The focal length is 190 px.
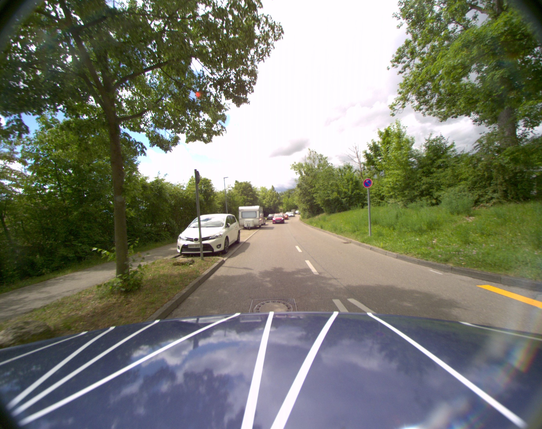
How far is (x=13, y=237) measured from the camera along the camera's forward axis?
5.33 meters

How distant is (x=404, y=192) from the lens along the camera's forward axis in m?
14.3

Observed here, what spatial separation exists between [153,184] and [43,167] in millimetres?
4465

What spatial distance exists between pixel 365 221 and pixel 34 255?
48.5ft

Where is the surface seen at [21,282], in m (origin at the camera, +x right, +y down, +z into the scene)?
(-7.15, 1.88, 5.44)

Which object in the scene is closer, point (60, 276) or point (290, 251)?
point (60, 276)

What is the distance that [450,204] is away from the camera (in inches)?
357

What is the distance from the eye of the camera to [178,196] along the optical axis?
518 inches

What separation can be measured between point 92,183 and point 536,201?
58.2ft

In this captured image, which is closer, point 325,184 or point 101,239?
point 101,239

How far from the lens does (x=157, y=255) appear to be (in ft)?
27.0

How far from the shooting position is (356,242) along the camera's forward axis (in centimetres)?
940

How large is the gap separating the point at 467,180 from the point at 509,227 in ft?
15.4

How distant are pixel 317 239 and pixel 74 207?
37.9ft

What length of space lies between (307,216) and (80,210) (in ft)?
97.5

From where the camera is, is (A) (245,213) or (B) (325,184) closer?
(A) (245,213)

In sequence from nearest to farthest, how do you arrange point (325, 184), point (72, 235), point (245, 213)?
point (72, 235)
point (245, 213)
point (325, 184)

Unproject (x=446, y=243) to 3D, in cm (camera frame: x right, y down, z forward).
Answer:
(588, 91, 640)

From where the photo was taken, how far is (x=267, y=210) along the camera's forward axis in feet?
194

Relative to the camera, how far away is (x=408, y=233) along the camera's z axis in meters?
8.33

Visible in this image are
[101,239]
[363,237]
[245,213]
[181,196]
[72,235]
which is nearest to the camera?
[72,235]

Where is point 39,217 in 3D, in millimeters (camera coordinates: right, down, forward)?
(-7242, 30, 5937)

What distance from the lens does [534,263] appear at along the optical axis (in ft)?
13.3
